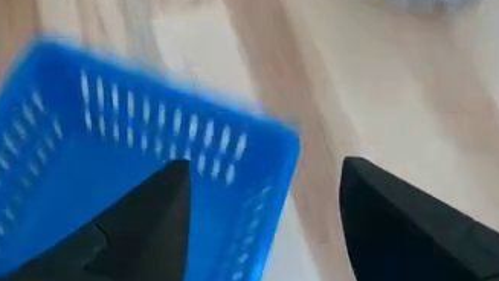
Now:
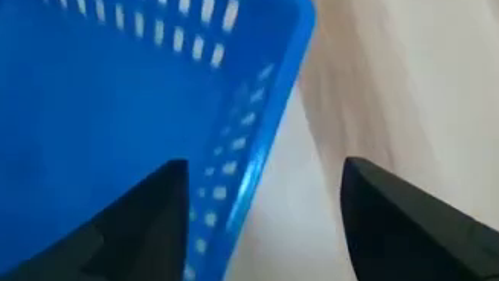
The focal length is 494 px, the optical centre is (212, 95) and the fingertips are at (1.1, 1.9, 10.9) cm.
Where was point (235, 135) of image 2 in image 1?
[246, 234]
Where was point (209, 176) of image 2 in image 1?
[227, 270]
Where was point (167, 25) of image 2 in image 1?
[193, 152]
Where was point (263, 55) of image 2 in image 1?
[264, 174]
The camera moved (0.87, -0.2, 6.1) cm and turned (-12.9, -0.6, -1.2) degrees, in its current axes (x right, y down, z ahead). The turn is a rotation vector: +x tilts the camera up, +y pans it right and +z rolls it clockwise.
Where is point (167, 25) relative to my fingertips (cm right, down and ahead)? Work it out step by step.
Same point in image 1: (193, 152)
Lens distortion: small
Corrected for the turn = (193, 152) rotated by (12.9, 0.6, 1.2) degrees = (198, 40)
Shift in x = 198 − 167 = 31 px
Pixels from centre = 198 − 212 = -14 px
Depth = (focal length × move right − pixels from centre × move ahead) / shift = (494 × 0.87 − (-14) × 6.1) / 31 = (429.78 − (-85.4)) / 31 = 515.18 / 31 = 16.6 cm
Right of the camera = (x − centre x) × depth / focal length = (167 − 212) × 16.6 / 494 = -1.5 cm
Down from the camera = (y − centre y) × depth / focal length = (25 − 95) × 16.6 / 494 = -2.4 cm
Offset = (right, down, depth) − fingertips = (-1.5, -2.4, 16.6) − (1.1, 1.9, 10.9) = (-2.6, -4.3, 5.7) cm
Between the fingers? no
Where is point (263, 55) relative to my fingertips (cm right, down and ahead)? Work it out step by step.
Same point in image 1: (264, 174)
Lens distortion: small
Corrected for the turn = (264, 174) rotated by (12.9, 0.6, 1.2) degrees = (268, 63)
Shift in y = 63 − 55 = 8 px, too small to triangulate
Estimated depth ≈ 14.8 cm
Right of the camera = (x − centre x) × depth / focal length = (263 − 212) × 14.8 / 494 = 1.5 cm
Down from the camera = (y − centre y) × depth / focal length = (55 − 95) × 14.8 / 494 = -1.2 cm
Offset = (right, down, depth) − fingertips = (1.5, -1.2, 14.8) − (1.1, 1.9, 10.9) = (0.4, -3.1, 3.9) cm
Between the fingers? no
